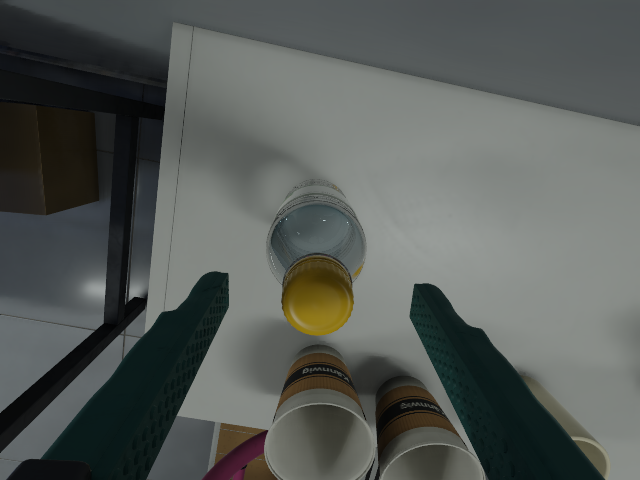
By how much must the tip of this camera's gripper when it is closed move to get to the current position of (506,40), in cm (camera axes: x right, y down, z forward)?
(10.3, -13.5, 4.0)

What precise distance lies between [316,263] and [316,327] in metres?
0.027

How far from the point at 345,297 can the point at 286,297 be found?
2.5 cm

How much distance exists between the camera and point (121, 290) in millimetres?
1043

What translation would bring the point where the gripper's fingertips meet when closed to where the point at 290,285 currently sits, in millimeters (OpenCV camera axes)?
(-13, -6, -12)

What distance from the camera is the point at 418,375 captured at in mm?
415

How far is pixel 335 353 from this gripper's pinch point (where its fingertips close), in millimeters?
246

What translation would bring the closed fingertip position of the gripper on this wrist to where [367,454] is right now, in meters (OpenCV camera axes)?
(0.039, 0.154, 0.145)

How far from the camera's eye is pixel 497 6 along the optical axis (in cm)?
16.8

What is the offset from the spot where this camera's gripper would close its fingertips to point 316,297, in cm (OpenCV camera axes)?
(-0.2, -0.1, -1.1)

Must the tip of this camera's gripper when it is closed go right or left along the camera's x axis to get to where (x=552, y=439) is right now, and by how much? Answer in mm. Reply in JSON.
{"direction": "right", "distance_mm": 51}

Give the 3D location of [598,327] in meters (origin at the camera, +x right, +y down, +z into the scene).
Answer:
(0.300, 0.094, 0.403)

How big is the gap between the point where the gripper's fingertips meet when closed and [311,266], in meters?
0.017

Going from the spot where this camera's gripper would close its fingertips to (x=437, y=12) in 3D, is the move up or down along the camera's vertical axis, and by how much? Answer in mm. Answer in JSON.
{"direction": "up", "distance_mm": 139}

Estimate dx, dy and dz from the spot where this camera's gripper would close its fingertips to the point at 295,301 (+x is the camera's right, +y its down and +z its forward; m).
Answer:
(-0.011, 0.001, -0.010)

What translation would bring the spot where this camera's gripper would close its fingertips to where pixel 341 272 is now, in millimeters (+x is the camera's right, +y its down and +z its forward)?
(9, -10, -5)

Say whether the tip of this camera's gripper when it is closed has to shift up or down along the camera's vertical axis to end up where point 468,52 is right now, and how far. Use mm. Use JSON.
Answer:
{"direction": "up", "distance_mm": 145}

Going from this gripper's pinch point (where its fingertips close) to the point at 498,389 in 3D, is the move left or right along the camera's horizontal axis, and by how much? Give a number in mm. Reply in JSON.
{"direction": "right", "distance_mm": 46}

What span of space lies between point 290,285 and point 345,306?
0.025 meters

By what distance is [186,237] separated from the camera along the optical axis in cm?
37.1
